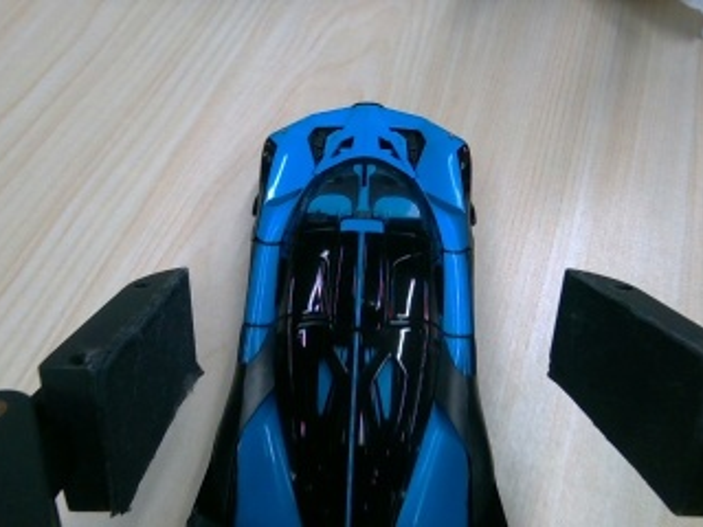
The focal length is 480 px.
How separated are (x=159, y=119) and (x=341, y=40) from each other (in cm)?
8.5

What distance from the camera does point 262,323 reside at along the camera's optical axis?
0.413ft

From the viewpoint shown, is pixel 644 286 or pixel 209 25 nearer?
pixel 644 286

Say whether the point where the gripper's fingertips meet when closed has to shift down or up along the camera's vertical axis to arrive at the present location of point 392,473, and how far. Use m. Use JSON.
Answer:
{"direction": "down", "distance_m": 0.040}

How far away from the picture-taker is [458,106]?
0.624ft

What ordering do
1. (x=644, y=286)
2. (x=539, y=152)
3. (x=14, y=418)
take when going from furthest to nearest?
(x=539, y=152), (x=644, y=286), (x=14, y=418)

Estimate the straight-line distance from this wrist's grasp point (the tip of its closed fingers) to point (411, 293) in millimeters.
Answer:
15

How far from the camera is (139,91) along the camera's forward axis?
0.197 meters

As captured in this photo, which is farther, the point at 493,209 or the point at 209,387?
the point at 493,209

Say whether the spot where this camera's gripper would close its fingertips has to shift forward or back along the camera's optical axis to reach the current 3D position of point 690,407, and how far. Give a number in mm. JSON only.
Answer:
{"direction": "back", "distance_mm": 45}

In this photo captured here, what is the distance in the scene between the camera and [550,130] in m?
0.184

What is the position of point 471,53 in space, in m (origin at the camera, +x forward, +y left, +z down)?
(0.202, -0.050, -0.088)

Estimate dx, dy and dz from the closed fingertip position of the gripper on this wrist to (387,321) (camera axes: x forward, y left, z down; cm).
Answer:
(0.6, -0.4, 0.7)

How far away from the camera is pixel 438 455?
0.362ft

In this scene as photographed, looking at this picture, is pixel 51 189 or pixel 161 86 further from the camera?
pixel 161 86

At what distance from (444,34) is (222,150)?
109 mm

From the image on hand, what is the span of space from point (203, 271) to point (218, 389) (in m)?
0.041

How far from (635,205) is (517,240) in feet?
0.147

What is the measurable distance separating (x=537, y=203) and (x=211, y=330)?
0.393 feet

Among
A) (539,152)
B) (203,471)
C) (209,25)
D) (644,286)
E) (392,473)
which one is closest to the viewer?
(392,473)

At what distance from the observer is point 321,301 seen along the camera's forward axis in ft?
0.401

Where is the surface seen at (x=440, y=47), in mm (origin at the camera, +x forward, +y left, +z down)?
(204, -38, -92)

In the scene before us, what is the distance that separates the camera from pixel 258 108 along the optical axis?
0.191 metres

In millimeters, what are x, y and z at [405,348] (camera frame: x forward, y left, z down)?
(118, -13, 21)

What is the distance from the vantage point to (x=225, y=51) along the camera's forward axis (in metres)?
0.206

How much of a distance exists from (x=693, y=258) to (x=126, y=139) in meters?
0.209

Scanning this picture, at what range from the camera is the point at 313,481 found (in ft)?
0.355
